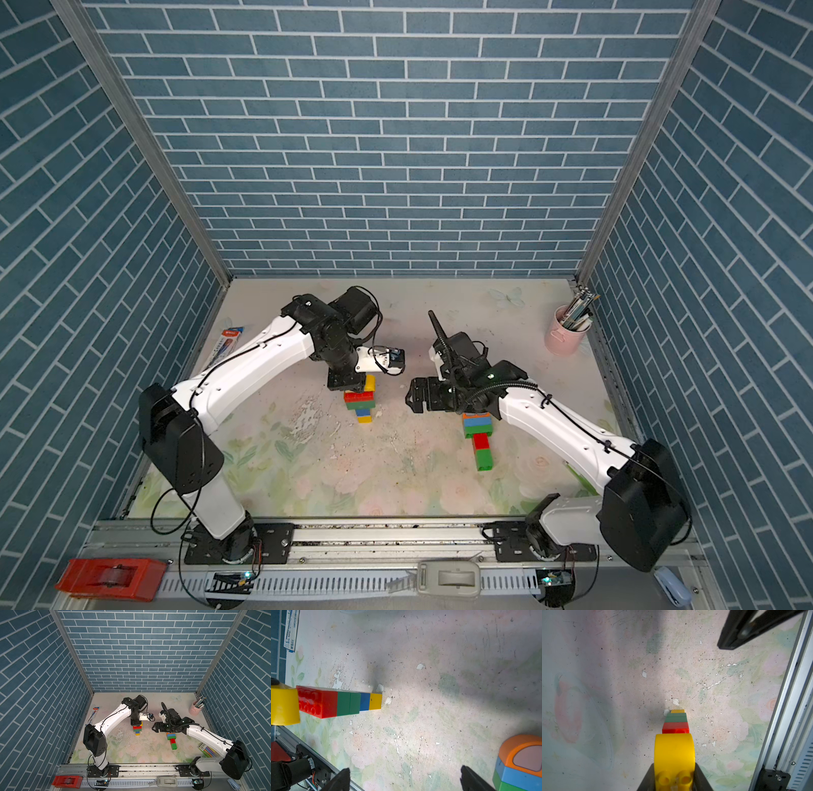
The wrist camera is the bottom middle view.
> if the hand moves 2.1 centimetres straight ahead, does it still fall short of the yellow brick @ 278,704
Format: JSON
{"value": true}
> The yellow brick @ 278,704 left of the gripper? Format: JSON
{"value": true}
